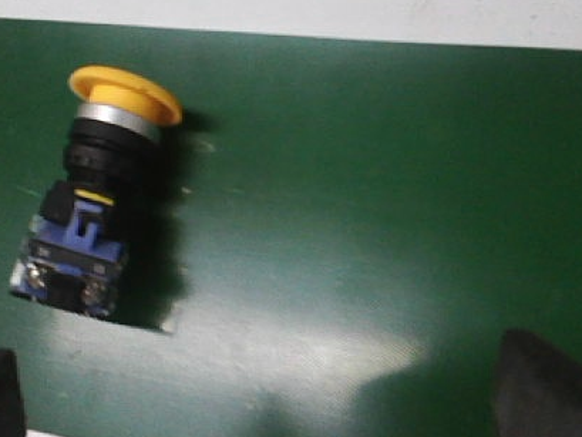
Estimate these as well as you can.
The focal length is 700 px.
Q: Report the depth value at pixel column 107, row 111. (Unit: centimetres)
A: Maybe 21.2 centimetres.
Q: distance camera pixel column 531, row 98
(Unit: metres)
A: The depth is 0.232 metres.
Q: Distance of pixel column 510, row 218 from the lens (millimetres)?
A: The depth is 225 millimetres.
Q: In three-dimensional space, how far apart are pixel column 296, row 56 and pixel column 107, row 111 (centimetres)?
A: Roughly 7.4 centimetres in a straight line.
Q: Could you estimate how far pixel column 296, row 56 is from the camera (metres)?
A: Maybe 0.249 metres.
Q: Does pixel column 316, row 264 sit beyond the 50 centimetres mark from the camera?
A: No
